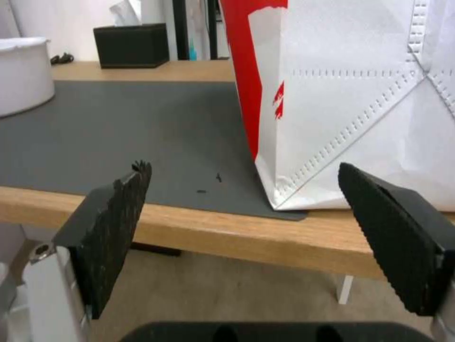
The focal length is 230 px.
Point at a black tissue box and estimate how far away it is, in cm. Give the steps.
Pixel: (125, 46)
Edge pixels: (97, 49), (167, 45)
Span in pixels = sqrt((167 - 97)^2 + (49 - 45)^2) = 70 px
Real span: about 22.7 cm
Distance = focal length * real span / span in pixels = 230 * 22.7 / 70 = 74.6 cm
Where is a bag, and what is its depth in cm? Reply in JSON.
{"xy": [343, 80], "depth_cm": 18.2}
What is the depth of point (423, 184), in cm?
19.4
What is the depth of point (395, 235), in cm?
8.7
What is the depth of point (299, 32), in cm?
18.1
